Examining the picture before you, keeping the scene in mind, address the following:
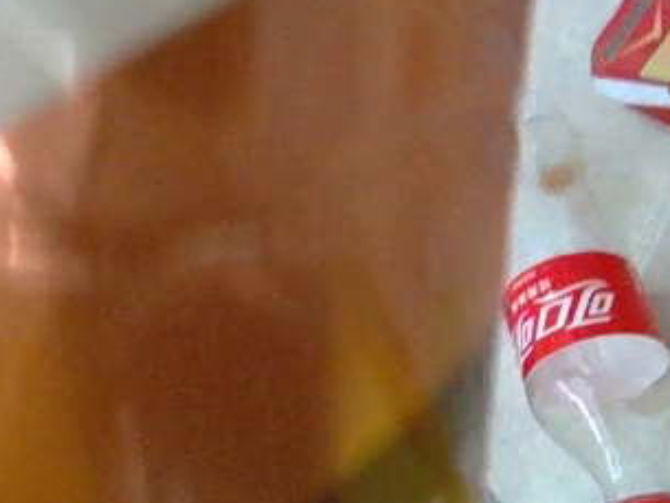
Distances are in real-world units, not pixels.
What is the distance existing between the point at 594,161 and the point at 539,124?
54mm

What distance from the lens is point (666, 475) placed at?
0.387 m

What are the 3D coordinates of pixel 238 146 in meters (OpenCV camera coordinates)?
(-0.005, -0.006, 0.047)

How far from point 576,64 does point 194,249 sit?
50.0cm

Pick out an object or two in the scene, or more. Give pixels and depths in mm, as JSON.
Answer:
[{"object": "red-labelled cola bottle", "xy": [585, 343], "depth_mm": 374}]

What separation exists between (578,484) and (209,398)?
0.399 m

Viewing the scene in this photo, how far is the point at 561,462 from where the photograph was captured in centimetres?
43.1

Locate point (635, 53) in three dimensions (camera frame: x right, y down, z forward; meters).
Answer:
(0.129, -0.086, 0.393)

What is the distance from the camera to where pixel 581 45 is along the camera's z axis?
1.699ft

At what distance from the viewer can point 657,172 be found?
445mm

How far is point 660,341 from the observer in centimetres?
37.9

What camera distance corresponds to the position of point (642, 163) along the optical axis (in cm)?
45.4

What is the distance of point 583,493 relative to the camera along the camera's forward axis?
0.416m

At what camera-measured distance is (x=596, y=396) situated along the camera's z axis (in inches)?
14.88
